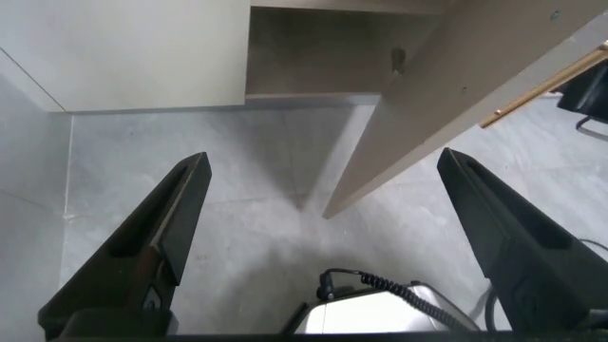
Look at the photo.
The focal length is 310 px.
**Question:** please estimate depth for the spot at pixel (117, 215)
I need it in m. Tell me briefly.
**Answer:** Depth: 0.730 m.

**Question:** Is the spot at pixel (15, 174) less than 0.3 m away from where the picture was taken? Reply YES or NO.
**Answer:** NO

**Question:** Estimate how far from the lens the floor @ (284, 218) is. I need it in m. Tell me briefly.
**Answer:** Around 0.816 m.

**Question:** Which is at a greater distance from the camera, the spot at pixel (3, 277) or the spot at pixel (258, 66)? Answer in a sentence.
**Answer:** It would be the spot at pixel (258, 66).

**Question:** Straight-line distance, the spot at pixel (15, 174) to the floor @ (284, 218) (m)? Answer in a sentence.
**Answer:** It's about 0.562 m.

